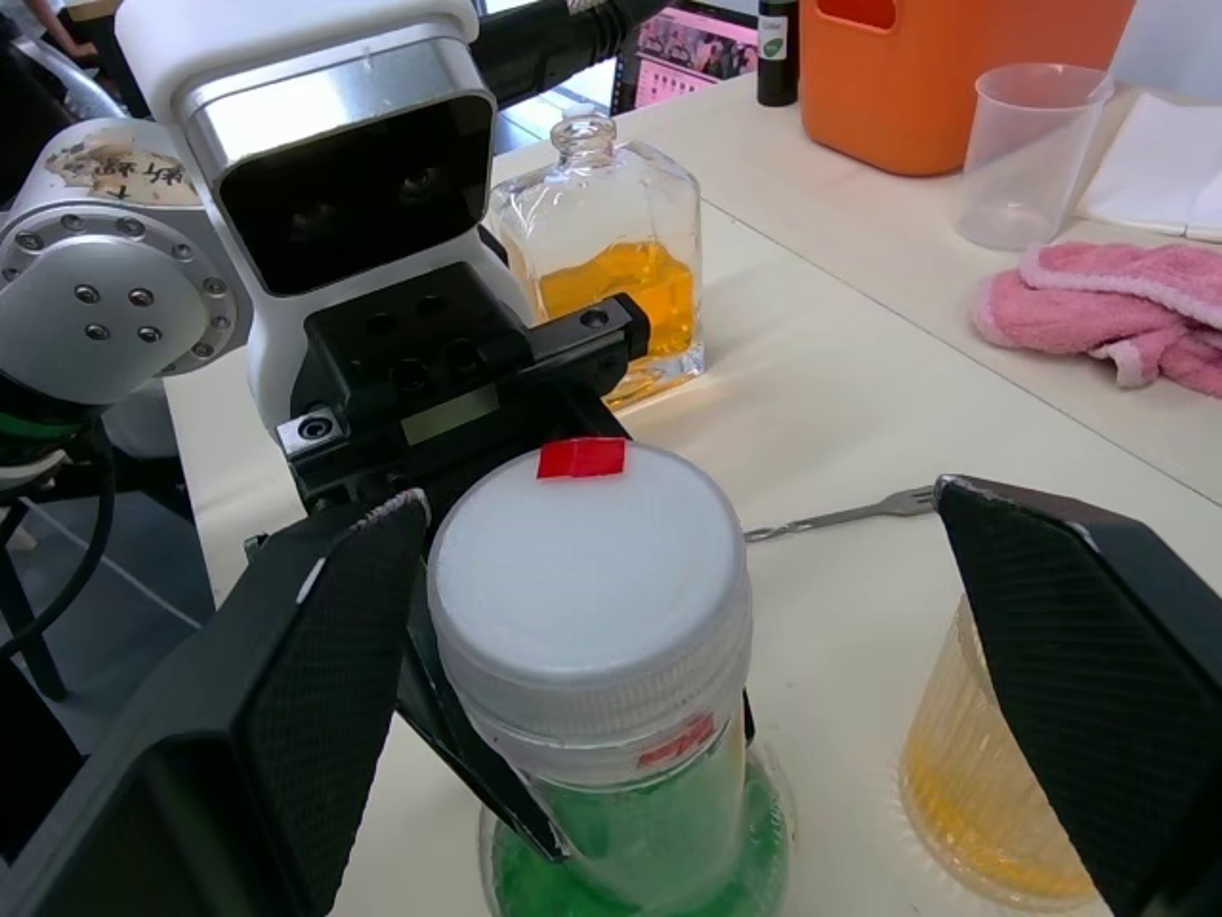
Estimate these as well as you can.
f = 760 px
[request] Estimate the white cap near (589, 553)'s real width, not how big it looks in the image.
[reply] 3.6 centimeters
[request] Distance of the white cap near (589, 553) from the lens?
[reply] 9.0 centimeters
